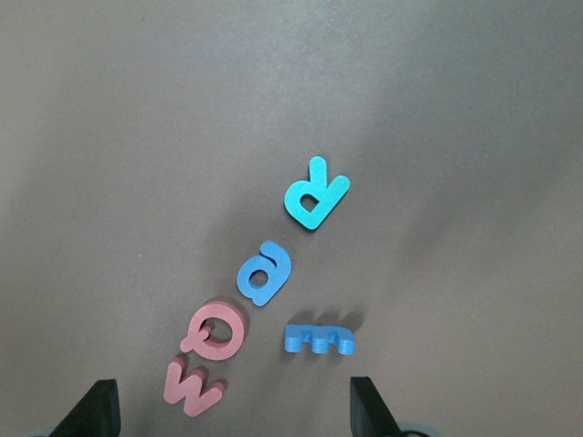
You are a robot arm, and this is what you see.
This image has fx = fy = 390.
Input: Camera view: the pink rounded letter left or right of the gripper?
Output: Left.
Input: Would the hand remain short of the pink rounded letter following a 4 cm forward move along its axis? Write 1 for yes and 0 for no.
Output: 1
